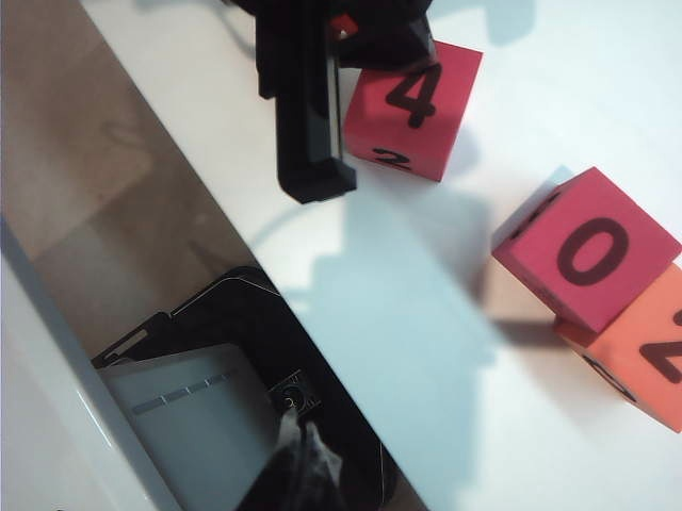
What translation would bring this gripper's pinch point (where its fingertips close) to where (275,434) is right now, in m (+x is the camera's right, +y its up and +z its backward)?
(-0.109, -0.260, -0.703)

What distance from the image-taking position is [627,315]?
20.6cm

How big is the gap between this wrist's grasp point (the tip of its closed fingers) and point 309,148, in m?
0.066

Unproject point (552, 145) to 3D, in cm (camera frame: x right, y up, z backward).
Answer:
(11.0, 5.8, -26.0)

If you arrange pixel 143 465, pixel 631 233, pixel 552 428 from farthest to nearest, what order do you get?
1. pixel 143 465
2. pixel 552 428
3. pixel 631 233

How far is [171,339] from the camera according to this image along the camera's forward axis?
93.3 centimetres

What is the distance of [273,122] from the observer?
0.284 meters

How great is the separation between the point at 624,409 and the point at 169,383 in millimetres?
516

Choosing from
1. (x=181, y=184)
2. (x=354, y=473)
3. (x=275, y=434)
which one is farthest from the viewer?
(x=181, y=184)

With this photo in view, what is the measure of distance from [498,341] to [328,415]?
67.8 centimetres

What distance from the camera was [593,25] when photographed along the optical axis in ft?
0.849

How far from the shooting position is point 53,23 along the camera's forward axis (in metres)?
1.136

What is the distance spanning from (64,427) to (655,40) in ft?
1.313

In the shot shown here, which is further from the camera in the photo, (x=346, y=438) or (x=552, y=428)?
(x=346, y=438)

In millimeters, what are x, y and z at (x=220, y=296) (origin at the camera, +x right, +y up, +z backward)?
(-247, -83, -941)

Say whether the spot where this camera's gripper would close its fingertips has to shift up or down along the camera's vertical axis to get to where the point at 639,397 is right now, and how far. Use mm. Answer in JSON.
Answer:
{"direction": "down", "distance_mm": 23}

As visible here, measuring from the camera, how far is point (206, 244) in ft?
3.511

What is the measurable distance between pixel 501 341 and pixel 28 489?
0.299 meters

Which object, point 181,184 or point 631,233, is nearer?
point 631,233

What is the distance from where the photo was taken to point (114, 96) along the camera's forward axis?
110.8cm

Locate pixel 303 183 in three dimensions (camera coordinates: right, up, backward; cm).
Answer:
(-1.1, 1.7, -11.9)

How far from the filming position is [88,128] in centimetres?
111.8

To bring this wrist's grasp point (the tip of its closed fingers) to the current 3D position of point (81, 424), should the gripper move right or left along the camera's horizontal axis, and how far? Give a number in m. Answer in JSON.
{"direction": "left", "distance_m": 0.152}

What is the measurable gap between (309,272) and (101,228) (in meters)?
0.994

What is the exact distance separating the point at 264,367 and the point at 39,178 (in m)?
0.722

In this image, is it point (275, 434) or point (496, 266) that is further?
point (275, 434)

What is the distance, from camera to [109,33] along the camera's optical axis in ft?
0.988
